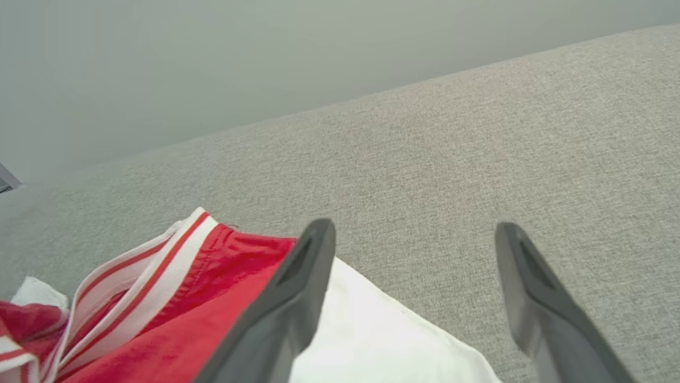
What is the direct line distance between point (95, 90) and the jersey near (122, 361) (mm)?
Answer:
It's about 576 millimetres.
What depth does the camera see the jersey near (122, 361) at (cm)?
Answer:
Estimated at 19.8 centimetres.
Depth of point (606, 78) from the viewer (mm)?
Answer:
Close to 280 millimetres.
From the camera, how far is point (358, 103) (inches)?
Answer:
Roughly 15.3 inches.
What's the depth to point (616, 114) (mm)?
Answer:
242 millimetres or so.
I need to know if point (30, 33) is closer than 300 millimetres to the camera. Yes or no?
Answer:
no
